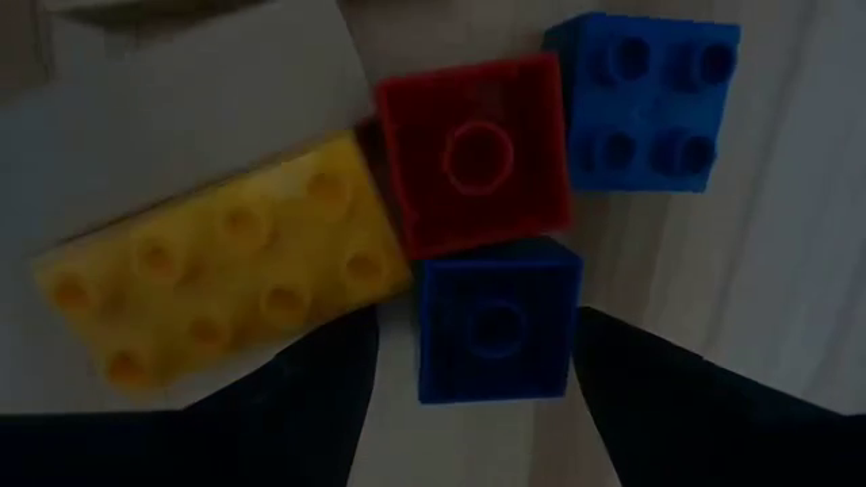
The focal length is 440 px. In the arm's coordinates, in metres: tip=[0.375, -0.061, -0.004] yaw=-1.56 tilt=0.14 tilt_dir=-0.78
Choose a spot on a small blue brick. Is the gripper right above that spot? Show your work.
Small blue brick: pixel (494, 325)
Going straight down, the gripper lands at: (478, 320)
Error right in the picture ≈ 0.000 m
Error up in the picture ≈ 0.007 m
Picture right, in the arm's axes = (cos(yaw), sin(yaw)) = (cos(-1.56), sin(-1.56)) = (0.011, -1.000)
Picture up, in the arm's axes = (-sin(yaw), cos(yaw)) = (1.000, 0.011)
Move = error right × picture right + error up × picture up = 0.000 × (0.011, -1.000) + 0.007 × (1.000, 0.011) = (0.007, 0.000) m
New position = tip + move = (0.375, -0.061) + (0.007, 0.000) = (0.382, -0.061) m
Length of the move = √(0.007² + 0.000²) = 0.007 m
Lined up (within 0.02 m)? 0.007 < 0.02, so yes
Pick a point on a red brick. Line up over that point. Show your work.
Red brick: pixel (474, 150)
Going straight down, the gripper lands at: (478, 320)
Error right in the picture ≈ -0.006 m
Error up in the picture ≈ 0.042 m
Picture right, in the arm's axes = (cos(yaw), sin(yaw)) = (cos(-1.56), sin(-1.56)) = (0.011, -1.000)
Picture up, in the arm's axes = (-sin(yaw), cos(yaw)) = (1.000, 0.011)
Move = error right × picture right + error up × picture up = -0.006 × (0.011, -1.000) + 0.042 × (1.000, 0.011) = (0.042, 0.006) m
New position = tip + move = (0.375, -0.061) + (0.042, 0.006) = (0.417, -0.055) m
Length of the move = √(0.042² + 0.006²) = 0.042 m
Lined up before the move (within 0.02 m)? 0.042 ≥ 0.02, so no
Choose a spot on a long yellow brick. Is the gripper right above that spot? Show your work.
Long yellow brick: pixel (223, 263)
Going straight down, the gripper lands at: (478, 320)
Error right in the picture ≈ -0.052 m
Error up in the picture ≈ 0.022 m
Picture right, in the arm's axes = (cos(yaw), sin(yaw)) = (cos(-1.56), sin(-1.56)) = (0.011, -1.000)
Picture up, in the arm's axes = (-sin(yaw), cos(yaw)) = (1.000, 0.011)
Move = error right × picture right + error up × picture up = -0.052 × (0.011, -1.000) + 0.022 × (1.000, 0.011) = (0.021, 0.052) m
New position = tip + move = (0.375, -0.061) + (0.021, 0.052) = (0.396, -0.009) m
Length of the move = √(0.021² + 0.052²) = 0.056 m
Lined up (within 0.02 m)? 0.056 ≥ 0.02, so no
